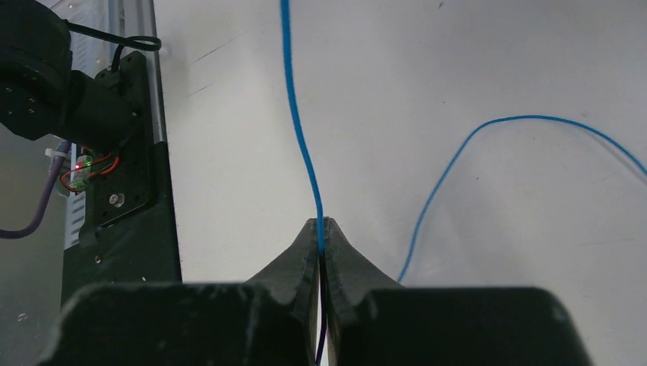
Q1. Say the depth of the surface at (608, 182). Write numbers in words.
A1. seven inches

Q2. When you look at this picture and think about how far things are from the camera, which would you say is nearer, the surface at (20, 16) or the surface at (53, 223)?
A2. the surface at (20, 16)

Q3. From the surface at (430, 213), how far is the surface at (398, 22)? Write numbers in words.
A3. six inches

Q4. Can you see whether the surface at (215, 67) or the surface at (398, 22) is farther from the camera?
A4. the surface at (215, 67)

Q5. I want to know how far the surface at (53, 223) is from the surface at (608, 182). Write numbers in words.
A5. nineteen inches

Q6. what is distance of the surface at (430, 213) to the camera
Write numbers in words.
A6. eight inches

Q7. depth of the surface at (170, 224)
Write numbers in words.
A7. eleven inches

